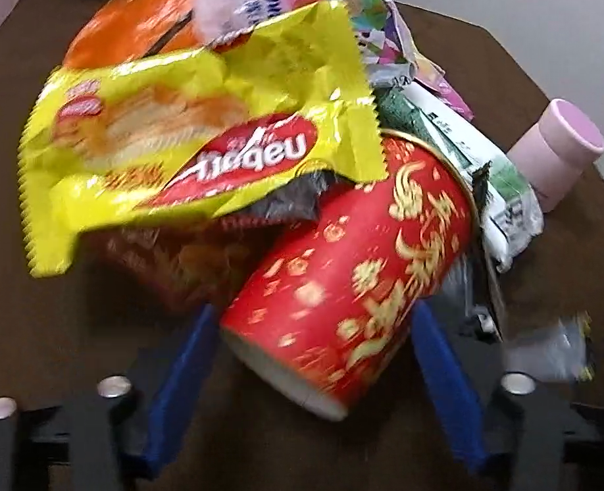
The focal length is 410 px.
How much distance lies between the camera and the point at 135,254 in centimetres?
13.8

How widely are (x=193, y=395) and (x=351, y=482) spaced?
0.251 ft

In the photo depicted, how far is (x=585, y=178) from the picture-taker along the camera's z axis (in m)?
0.298

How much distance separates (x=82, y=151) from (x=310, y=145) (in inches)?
3.03

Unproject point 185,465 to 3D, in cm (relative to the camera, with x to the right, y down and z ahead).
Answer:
(-4.0, 7.6, 12.1)

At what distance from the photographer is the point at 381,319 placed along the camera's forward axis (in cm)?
11.2

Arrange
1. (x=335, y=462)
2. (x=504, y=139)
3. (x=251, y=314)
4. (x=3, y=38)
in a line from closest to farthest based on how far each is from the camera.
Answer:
(x=251, y=314), (x=335, y=462), (x=3, y=38), (x=504, y=139)

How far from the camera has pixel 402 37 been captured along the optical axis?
182mm

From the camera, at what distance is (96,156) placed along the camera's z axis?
0.121 metres

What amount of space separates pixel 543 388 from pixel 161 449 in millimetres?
77

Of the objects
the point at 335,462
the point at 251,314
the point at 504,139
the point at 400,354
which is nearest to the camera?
the point at 251,314

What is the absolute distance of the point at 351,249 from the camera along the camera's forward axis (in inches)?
4.50

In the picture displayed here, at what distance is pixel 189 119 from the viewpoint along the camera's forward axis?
0.405 ft

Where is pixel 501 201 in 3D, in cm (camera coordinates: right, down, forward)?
(8.4, -1.8, 15.6)

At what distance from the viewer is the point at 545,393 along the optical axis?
69mm

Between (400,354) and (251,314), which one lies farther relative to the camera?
(400,354)

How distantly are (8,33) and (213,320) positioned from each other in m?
0.279

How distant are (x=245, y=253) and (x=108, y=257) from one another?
5.5 centimetres

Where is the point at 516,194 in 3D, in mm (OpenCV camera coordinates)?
(101, -22, 171)

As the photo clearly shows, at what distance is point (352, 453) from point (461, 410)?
0.077 m

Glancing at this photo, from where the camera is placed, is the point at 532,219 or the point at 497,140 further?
the point at 497,140

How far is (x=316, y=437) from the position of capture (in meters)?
0.138

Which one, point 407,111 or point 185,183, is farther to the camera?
point 407,111
